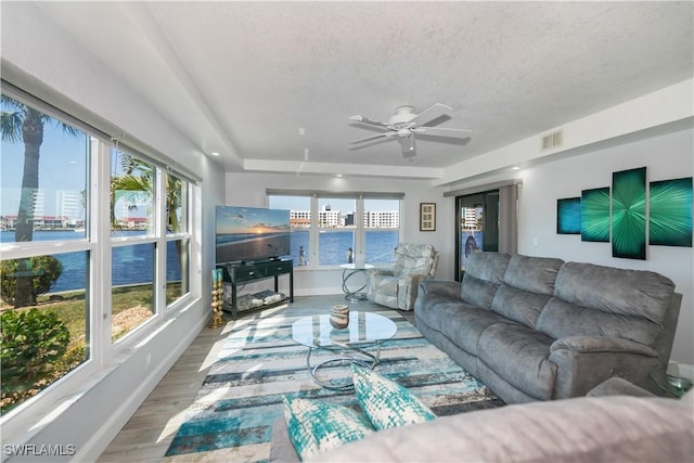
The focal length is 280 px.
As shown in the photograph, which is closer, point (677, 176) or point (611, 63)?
point (611, 63)

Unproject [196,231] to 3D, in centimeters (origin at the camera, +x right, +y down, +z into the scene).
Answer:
(-193, 0, 365)

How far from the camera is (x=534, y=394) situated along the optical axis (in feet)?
5.95

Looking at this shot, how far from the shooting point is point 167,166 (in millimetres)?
2613

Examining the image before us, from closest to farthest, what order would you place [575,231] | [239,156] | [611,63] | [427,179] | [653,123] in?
[611,63] < [653,123] < [575,231] < [239,156] < [427,179]

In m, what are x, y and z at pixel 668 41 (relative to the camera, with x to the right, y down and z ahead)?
(1.99, -1.18, 1.75)

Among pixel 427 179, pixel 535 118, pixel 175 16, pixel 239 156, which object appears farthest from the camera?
pixel 427 179

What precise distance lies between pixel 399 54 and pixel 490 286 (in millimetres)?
2495

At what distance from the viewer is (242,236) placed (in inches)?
170

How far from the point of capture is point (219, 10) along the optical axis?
1470 millimetres

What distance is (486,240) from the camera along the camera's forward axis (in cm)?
513

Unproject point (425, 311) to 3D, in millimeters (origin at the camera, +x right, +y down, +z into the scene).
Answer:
(905, 924, 3260)

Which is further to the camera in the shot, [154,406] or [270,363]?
[270,363]

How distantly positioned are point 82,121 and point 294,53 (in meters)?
1.28

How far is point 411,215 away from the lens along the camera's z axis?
234 inches

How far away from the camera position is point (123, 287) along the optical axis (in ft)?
7.03

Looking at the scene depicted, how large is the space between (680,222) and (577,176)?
45.0 inches

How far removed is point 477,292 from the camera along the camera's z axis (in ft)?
10.4

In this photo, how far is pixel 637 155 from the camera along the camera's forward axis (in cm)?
288

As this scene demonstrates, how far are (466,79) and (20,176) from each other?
2.77 meters

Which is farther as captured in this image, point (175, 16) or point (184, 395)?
point (184, 395)

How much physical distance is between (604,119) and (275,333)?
419cm

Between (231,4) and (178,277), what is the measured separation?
2.80 metres
